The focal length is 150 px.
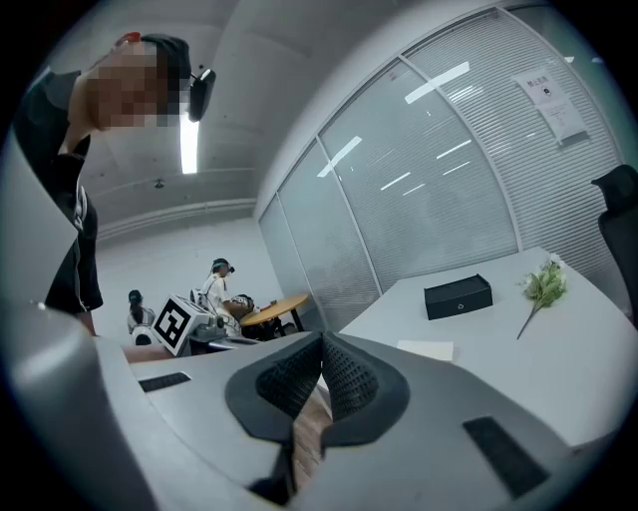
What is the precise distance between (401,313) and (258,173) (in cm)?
315.9

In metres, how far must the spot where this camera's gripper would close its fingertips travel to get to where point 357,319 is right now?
0.76

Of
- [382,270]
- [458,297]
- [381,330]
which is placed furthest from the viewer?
[382,270]

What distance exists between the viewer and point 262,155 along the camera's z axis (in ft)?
7.75

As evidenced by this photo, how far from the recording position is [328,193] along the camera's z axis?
5.053 ft

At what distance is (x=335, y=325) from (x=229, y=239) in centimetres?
259.4

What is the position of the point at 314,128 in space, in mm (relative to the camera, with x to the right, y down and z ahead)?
(-69, -1457, 1406)

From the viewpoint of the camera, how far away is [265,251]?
10.251 feet

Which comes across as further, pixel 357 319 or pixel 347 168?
pixel 347 168

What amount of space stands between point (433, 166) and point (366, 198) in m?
0.59

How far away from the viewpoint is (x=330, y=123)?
1.28 m

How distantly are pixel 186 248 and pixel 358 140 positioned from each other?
3274mm

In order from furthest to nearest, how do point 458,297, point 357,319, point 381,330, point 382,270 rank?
1. point 382,270
2. point 357,319
3. point 381,330
4. point 458,297

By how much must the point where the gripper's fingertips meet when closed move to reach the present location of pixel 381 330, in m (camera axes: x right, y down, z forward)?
(0.264, 0.259, 0.473)

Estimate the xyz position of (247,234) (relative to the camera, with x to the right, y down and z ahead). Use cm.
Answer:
(-156.0, -49.4, 303.3)

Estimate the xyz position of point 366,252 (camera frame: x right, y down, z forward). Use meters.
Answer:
(0.423, -0.047, 1.367)

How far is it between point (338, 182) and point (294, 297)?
161.7 cm

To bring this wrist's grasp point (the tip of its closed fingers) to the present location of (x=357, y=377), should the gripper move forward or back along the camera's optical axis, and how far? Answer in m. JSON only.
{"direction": "back", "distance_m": 0.038}

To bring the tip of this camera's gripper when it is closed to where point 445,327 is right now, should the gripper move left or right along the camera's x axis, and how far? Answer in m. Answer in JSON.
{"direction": "right", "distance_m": 0.430}

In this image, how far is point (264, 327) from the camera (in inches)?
70.98

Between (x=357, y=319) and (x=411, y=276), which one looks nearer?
(x=357, y=319)

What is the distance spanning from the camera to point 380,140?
1.00 metres

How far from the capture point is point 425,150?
0.79m

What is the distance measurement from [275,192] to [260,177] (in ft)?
2.33

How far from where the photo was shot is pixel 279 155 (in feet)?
6.54

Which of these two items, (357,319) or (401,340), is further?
(357,319)

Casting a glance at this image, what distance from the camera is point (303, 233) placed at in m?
2.03
